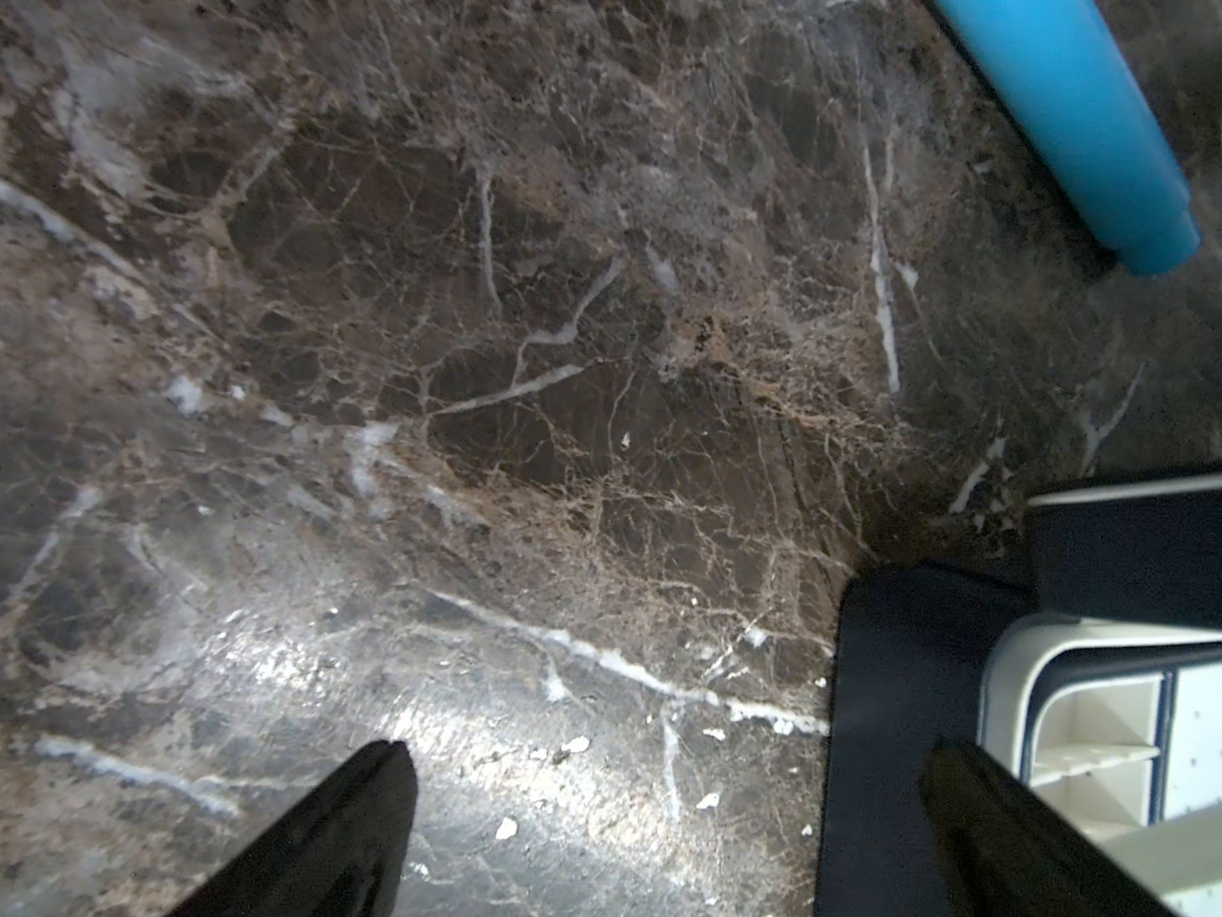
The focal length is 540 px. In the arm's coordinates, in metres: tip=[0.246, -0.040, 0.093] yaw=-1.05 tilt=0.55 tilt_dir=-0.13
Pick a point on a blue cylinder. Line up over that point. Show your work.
Blue cylinder: at (1075, 122)
Going straight down, the gripper lands at: (579, 620)
Offset right in the picture ~ 0.180 m
Offset up in the picture ~ 0.162 m
Picture right, in the arm's axes = (cos(yaw), sin(yaw)) = (cos(-1.05), sin(-1.05)) = (0.498, -0.867)
Picture up, in the arm's axes = (-sin(yaw), cos(yaw)) = (0.867, 0.498)
Move = offset right * picture right + offset up * picture up = 0.180 * (0.498, -0.867) + 0.162 * (0.867, 0.498) = (0.230, -0.075) m
New position = tip + move = (0.246, -0.040) + (0.230, -0.075) = (0.476, -0.115) m
Length of the move = sqrt(0.230**2 + (-0.075)**2) = 0.242 m
Lined up before the move (within 0.02 m)? 0.242 >= 0.02, so no
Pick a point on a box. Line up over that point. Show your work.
Box: at (891, 741)
Going straight down, the gripper lands at: (579, 620)
Offset right in the picture ~ 0.098 m
Offset up in the picture ~ -0.040 m
Picture right, in the arm's axes = (cos(yaw), sin(yaw)) = (cos(-1.05), sin(-1.05)) = (0.498, -0.867)
Picture up, in the arm's axes = (-sin(yaw), cos(yaw)) = (0.867, 0.498)
Move = offset right * picture right + offset up * picture up = 0.098 * (0.498, -0.867) + (-0.040) * (0.867, 0.498) = (0.014, -0.105) m
New position = tip + move = (0.246, -0.040) + (0.014, -0.105) = (0.260, -0.145) m
Length of the move = sqrt(0.014**2 + (-0.105)**2) = 0.106 m
Lined up before the move (within 0.02 m)? 0.106 >= 0.02, so no
